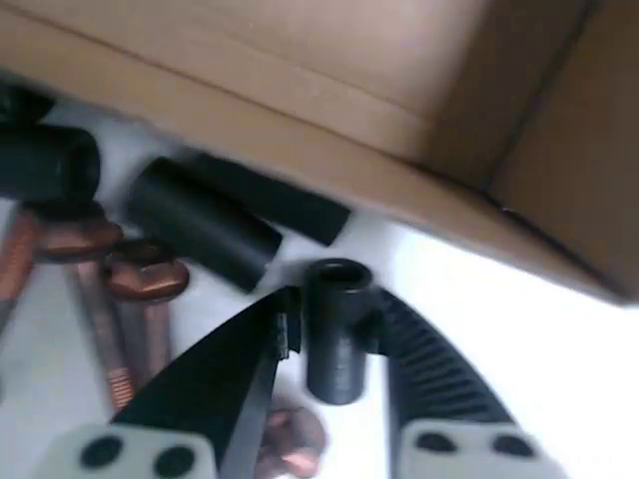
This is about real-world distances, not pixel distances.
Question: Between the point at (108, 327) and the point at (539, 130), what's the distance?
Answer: 12.9 cm

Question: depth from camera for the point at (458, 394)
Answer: 9.1 cm

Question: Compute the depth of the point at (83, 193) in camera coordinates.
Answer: 11.8 cm

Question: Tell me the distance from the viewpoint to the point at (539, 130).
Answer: 11.4 cm

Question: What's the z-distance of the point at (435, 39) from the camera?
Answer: 11.4 cm

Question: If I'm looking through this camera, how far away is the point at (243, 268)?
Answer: 12.1 cm

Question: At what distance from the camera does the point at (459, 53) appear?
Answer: 11.5 cm

